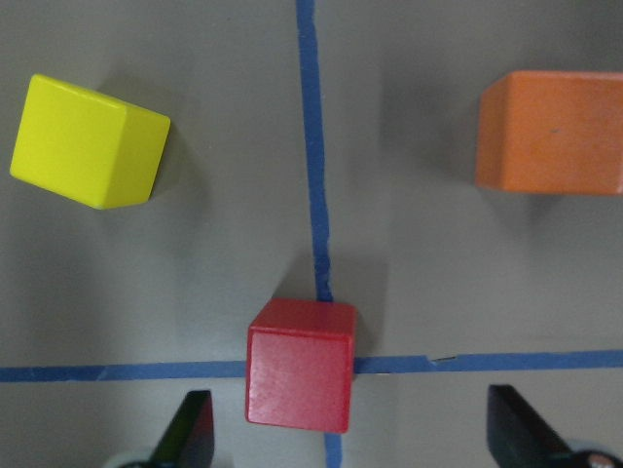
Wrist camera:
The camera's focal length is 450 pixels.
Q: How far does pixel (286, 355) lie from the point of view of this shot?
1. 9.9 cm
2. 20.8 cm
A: 2.
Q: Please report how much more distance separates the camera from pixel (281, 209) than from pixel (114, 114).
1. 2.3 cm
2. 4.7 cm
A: 2.
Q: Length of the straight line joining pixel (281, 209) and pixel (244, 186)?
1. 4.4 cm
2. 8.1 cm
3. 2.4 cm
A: 3.
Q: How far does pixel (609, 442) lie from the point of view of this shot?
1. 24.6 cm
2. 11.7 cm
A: 1.
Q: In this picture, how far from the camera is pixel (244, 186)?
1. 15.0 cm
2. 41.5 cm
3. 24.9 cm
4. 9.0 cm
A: 3.
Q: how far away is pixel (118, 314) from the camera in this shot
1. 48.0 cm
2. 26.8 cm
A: 2.
